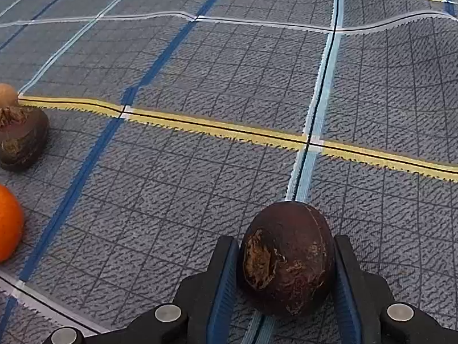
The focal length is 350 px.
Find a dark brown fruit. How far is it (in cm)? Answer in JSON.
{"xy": [288, 259], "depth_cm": 9.7}
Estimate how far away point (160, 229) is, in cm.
13.4
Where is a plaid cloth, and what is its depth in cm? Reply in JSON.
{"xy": [393, 88], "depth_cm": 18.9}
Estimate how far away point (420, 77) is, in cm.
18.6
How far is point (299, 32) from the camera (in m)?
0.23
